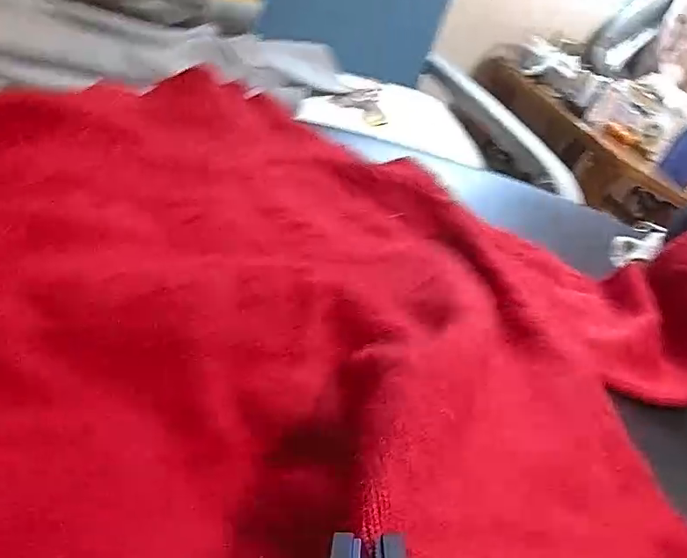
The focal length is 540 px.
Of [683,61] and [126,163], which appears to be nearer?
[126,163]

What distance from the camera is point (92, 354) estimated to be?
0.609 ft

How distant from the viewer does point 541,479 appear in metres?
0.23

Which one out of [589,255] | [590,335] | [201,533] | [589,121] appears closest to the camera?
[201,533]

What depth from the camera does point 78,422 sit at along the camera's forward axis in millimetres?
165

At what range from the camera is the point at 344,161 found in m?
0.39

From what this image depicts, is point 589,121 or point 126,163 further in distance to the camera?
point 589,121

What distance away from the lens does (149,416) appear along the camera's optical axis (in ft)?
0.59

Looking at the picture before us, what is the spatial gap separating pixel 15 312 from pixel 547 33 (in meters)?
1.61

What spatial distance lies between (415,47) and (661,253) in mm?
726

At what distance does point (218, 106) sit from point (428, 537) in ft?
1.05

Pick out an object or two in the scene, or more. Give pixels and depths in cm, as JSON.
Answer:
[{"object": "cluttered wooden desk", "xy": [642, 142], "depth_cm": 139.5}, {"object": "fuzzy red sweater", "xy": [70, 335], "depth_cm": 18.7}, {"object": "grey garment", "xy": [26, 27], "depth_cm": 56.7}]

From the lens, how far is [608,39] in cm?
142.9

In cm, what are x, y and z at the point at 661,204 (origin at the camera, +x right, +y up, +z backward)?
(97.1, 28.0, -147.6)

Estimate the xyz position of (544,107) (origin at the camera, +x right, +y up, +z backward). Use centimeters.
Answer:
(50.0, 46.2, -128.8)

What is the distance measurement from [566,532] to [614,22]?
1711 millimetres

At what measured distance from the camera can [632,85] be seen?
134.8cm

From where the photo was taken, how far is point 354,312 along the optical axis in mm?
256
